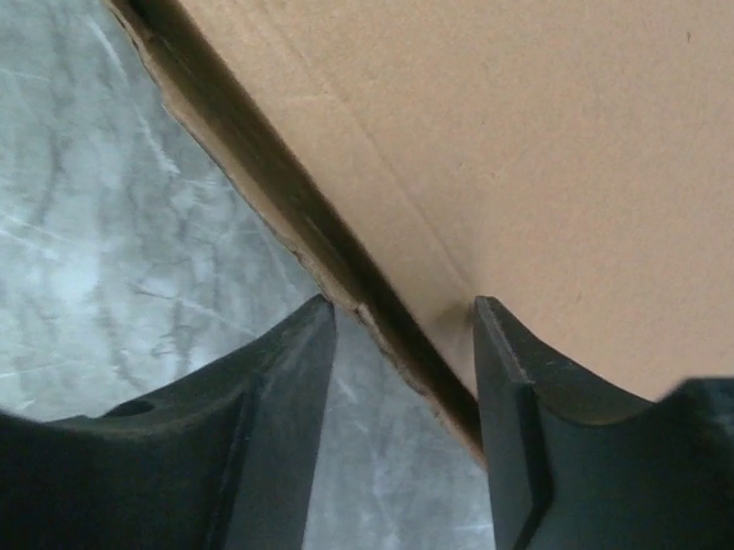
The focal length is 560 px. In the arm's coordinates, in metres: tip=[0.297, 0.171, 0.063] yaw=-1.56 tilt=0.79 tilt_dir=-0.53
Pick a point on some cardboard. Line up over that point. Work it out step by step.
Cardboard: pixel (518, 121)
Spot straight below the gripper: (404, 310)
Error right in the image ≈ 0.031 m
Error up in the image ≈ 0.050 m
Image right, in the arm's axes = (cos(yaw), sin(yaw)) = (cos(-1.56), sin(-1.56)) = (0.011, -1.000)
Image up, in the arm's axes = (-sin(yaw), cos(yaw)) = (1.000, 0.011)
Move = error right × image right + error up × image up = 0.031 × (0.011, -1.000) + 0.050 × (1.000, 0.011) = (0.050, -0.030) m
Goal = tip + move = (0.297, 0.171) + (0.050, -0.030) = (0.347, 0.141) m
Distance to move = √(0.050² + (-0.030)²) = 0.058 m
Lined up to begin with (within 0.02 m)? 0.058 ≥ 0.02, so no
